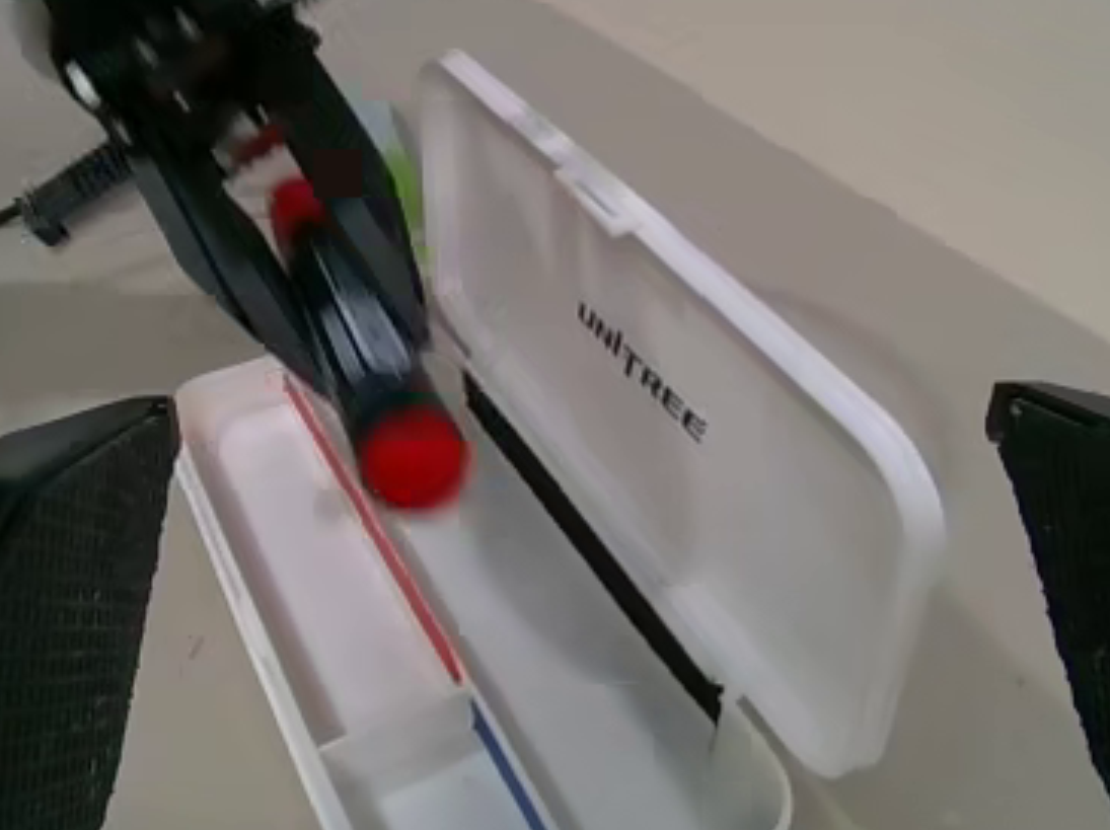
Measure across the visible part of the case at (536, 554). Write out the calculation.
True size ~ 13.5 cm
Edge pixels: (317, 816), (752, 296)
Apparent size = sqrt((752 - 317)**2 + (816 - 296)**2) = 678 px
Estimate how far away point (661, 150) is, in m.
0.486
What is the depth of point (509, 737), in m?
0.262
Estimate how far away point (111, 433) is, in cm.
8.8
